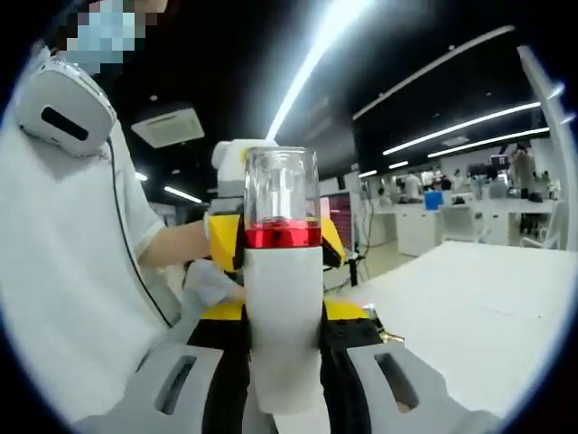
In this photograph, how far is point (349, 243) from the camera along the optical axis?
68.9cm

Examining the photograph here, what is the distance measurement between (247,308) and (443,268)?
0.869 m

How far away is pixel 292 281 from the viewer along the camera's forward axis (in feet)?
0.270

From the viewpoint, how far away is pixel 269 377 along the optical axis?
8.0 centimetres

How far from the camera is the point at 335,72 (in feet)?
6.705

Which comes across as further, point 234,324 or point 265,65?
point 265,65

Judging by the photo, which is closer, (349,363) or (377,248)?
(349,363)

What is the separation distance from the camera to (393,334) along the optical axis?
0.361 meters

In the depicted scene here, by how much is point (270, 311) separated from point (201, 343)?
35 mm

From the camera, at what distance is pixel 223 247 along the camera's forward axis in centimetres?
9.4

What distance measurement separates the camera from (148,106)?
161.9 centimetres

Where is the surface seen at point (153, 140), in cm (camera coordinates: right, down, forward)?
(-210.0, -122.7, 232.3)

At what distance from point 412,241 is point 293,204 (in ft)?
9.864

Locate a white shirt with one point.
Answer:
(63, 271)

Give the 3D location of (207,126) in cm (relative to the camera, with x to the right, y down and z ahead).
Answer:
(-126.2, -148.0, 265.2)

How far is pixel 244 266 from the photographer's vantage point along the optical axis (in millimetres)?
92

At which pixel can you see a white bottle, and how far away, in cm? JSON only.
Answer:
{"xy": [284, 316], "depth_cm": 8.1}

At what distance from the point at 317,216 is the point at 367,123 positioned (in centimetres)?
435.8
